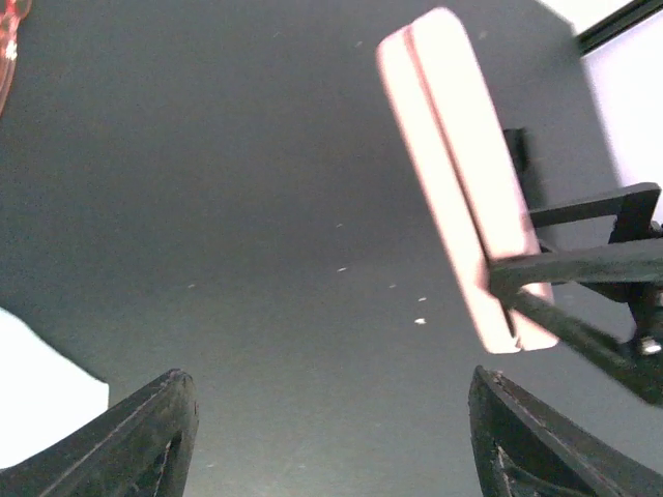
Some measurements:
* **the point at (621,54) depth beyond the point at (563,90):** 10.7 cm
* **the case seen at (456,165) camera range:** 17.3 cm
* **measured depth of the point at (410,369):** 29.8 cm
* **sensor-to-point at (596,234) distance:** 52.6 cm
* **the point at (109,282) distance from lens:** 20.2 cm
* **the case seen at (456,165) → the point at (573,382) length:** 35.9 cm
